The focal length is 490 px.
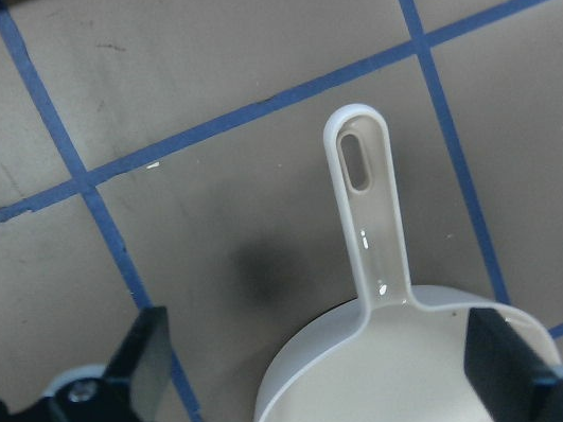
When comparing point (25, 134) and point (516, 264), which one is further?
point (516, 264)

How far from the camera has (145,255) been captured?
31.9cm

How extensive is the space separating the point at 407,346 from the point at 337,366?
51 mm

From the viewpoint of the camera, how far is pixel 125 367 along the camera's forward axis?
112mm

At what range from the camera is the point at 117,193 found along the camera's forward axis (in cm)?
31.2

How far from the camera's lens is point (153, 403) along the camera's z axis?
0.122 metres

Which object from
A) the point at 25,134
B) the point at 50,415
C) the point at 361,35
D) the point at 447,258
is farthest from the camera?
the point at 447,258

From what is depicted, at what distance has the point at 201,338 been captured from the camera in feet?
1.086

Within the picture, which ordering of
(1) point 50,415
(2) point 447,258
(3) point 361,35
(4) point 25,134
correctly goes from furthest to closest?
(2) point 447,258 → (3) point 361,35 → (4) point 25,134 → (1) point 50,415

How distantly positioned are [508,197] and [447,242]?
0.178 feet

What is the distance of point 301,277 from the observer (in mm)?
335

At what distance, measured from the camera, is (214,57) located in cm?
31.0

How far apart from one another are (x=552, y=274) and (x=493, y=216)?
0.065 meters

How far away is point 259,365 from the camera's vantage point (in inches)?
13.34

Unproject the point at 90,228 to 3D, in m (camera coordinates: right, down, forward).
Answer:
(-0.122, 0.011, 0.313)

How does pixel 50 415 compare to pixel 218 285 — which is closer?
pixel 50 415

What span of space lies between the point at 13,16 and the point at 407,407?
1.191 ft

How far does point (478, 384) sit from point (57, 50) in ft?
0.950

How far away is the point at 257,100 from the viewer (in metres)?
0.317

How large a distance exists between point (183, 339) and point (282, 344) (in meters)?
0.067

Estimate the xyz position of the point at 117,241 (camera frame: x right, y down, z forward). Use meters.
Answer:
(-0.106, 0.019, 0.316)

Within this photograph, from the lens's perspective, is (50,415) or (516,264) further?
(516,264)

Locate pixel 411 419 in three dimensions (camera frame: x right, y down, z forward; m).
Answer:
(0.092, 0.148, 0.350)
